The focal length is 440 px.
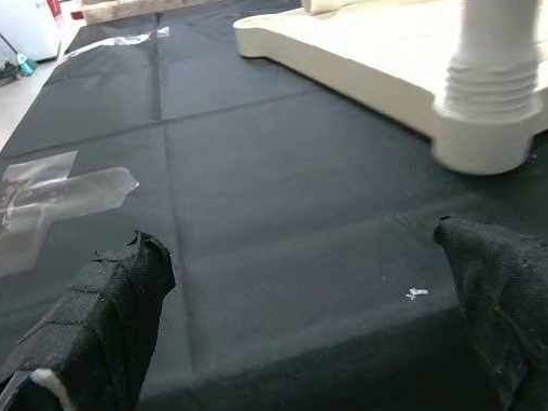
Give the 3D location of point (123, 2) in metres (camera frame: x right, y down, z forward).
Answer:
(-0.365, -0.492, 1.068)

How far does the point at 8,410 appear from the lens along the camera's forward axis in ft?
0.177

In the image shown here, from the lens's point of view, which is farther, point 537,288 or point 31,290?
point 31,290

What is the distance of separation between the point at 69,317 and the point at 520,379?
2.90 inches

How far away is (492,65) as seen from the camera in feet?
0.728

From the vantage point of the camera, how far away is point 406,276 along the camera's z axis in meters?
0.193

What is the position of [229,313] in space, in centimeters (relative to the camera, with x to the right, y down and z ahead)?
(-1.9, 4.6, 19.1)

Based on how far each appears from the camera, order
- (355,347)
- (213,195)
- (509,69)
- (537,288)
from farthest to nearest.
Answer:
1. (213,195)
2. (509,69)
3. (355,347)
4. (537,288)

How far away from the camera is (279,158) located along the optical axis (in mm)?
300

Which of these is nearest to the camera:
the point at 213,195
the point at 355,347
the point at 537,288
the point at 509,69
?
the point at 537,288

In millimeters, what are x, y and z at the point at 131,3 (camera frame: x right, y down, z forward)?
(-348, -491, 1072)

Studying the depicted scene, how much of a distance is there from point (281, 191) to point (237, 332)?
10.3cm

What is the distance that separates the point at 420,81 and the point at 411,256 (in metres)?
0.140

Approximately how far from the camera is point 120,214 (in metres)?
0.268

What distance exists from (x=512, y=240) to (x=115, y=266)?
0.238 ft

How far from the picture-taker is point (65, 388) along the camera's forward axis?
2.37 inches

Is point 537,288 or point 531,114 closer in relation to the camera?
point 537,288

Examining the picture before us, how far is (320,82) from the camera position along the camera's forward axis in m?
0.402

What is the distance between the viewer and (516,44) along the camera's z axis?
216 millimetres

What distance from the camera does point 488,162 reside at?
24.1cm

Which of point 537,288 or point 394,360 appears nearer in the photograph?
point 537,288

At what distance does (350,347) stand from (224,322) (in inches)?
2.09

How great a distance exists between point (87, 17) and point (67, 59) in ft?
1.756
